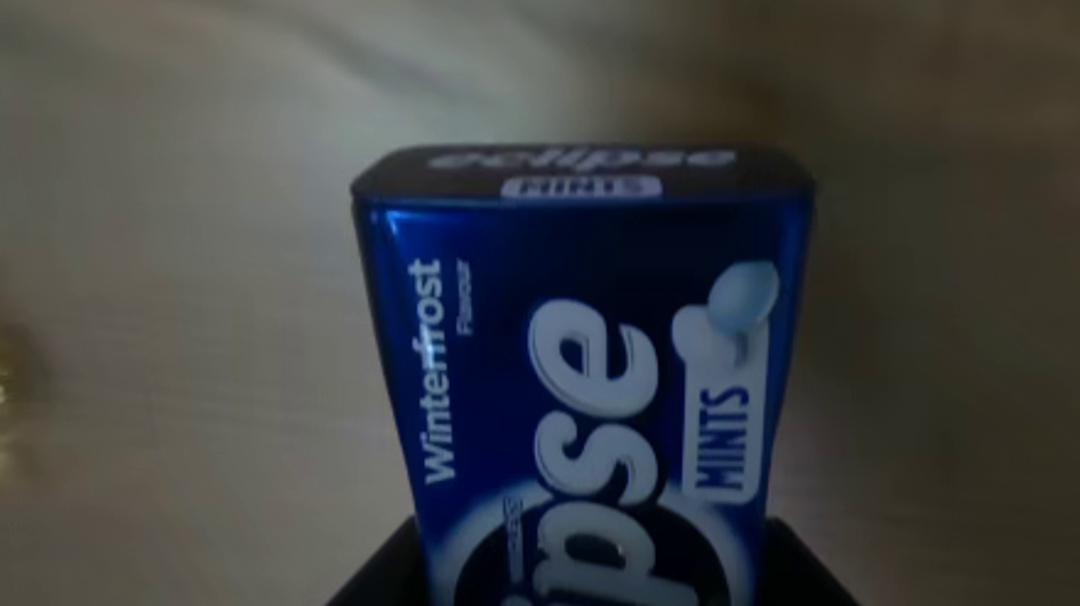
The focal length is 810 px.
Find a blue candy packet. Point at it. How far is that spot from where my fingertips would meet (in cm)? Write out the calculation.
Where the fingertips would meet: at (614, 522), depth ≈ 9.9 cm
Blue candy packet: at (585, 266), depth ≈ 6.4 cm
Forward = object depth − fingertip depth = 6.4 − 9.9 = -3.5 cm
Right of the fingertips ≈ -0.2 cm
Down from the fingertips ≈ -3.1 cm
Distance = √(forward² + right² + down²) = √((-3.5)² + (-0.2)² + (-3.1)²) = 4.7 cm
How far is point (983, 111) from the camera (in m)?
0.168
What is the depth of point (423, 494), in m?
0.071
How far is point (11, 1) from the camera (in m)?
0.171
